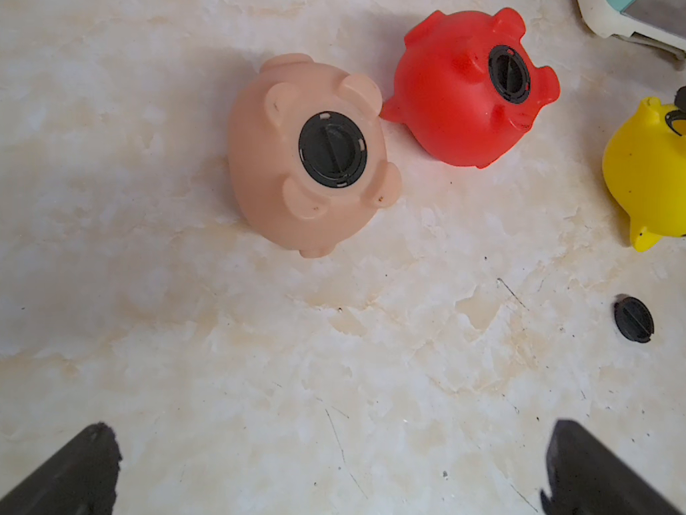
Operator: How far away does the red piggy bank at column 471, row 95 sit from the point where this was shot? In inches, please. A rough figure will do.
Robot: Maybe 13 inches.
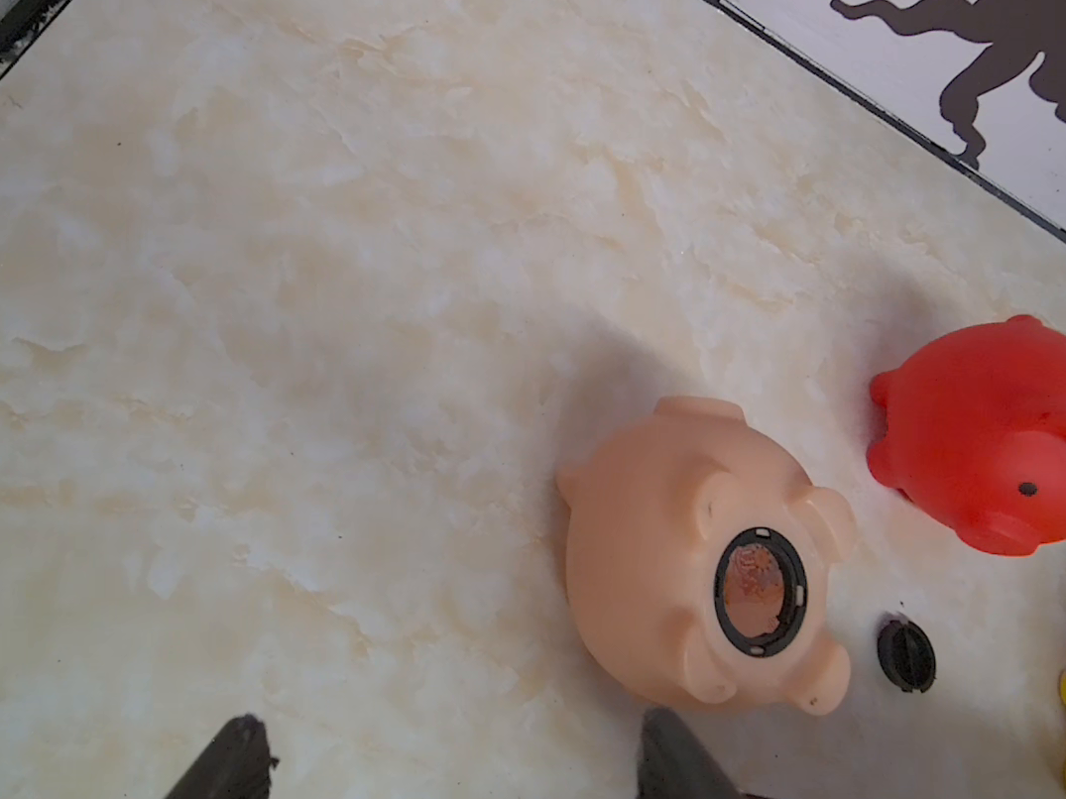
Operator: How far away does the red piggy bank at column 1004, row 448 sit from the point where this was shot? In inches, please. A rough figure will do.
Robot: Maybe 13 inches.
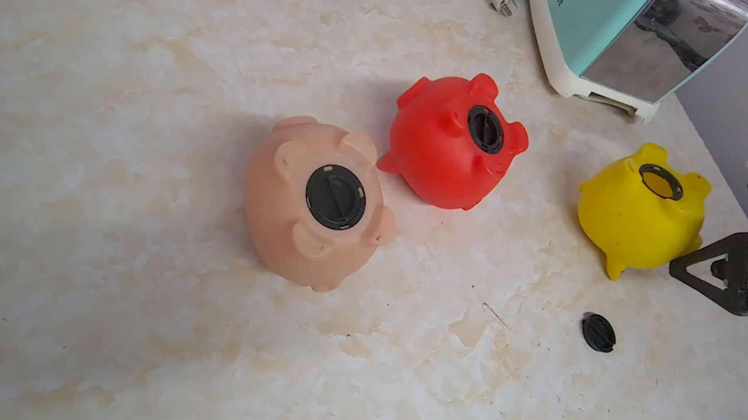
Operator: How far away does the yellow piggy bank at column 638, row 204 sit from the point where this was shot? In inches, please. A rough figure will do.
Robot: Maybe 15 inches.
